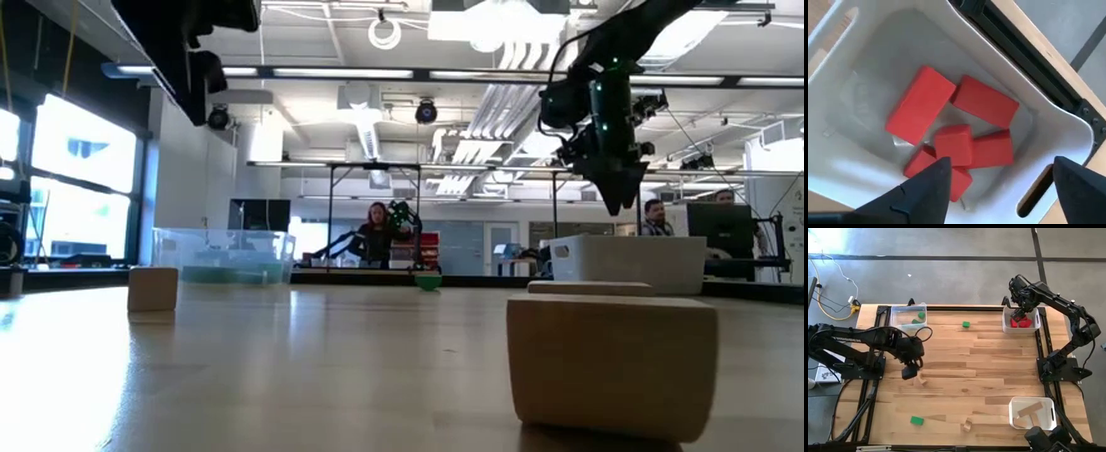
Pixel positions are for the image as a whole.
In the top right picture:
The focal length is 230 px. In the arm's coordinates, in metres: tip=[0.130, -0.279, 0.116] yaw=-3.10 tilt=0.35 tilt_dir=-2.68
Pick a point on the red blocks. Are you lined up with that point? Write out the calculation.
Red blocks: pixel (955, 137)
Spot straight below the gripper: (953, 117)
Gap right in the picture ≈ -0.005 m
Gap up in the picture ≈ -0.013 m
Picture right, in the arm's axes = (cos(yaw), sin(yaw)) = (cos(-3.10), sin(-3.10)) = (-0.999, -0.042)
Picture up, in the arm's axes = (-sin(yaw), cos(yaw)) = (0.042, -0.999)
Move = gap right × picture right + gap up × picture up = -0.005 × (-0.999, -0.042) + (-0.013) × (0.042, -0.999) = (0.004, 0.013) m
Target = tip + move = (0.130, -0.279) + (0.004, 0.013) = (0.134, -0.266) m
Length of the move = √(0.004² + 0.013²) = 0.014 m
Lined up (within 0.02 m)? 0.014 < 0.02, so yes
